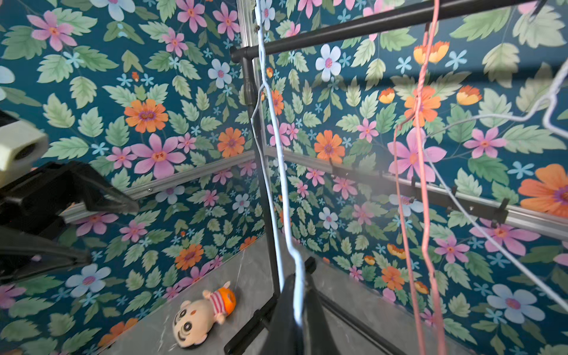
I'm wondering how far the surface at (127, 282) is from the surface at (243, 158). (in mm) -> 541mm
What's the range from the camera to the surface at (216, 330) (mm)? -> 599mm
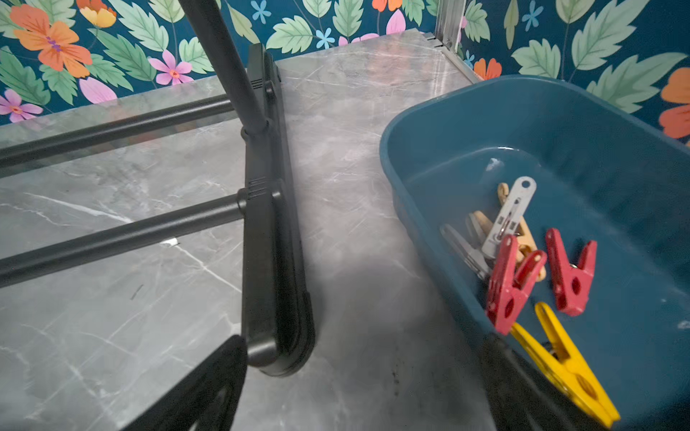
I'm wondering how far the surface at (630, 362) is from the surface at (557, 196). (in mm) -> 116mm
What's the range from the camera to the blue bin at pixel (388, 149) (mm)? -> 174mm
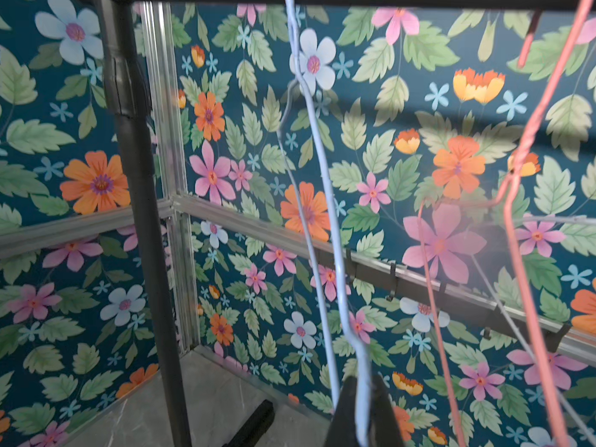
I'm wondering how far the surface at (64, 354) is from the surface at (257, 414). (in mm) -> 760mm
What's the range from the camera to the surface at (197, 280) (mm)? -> 802mm
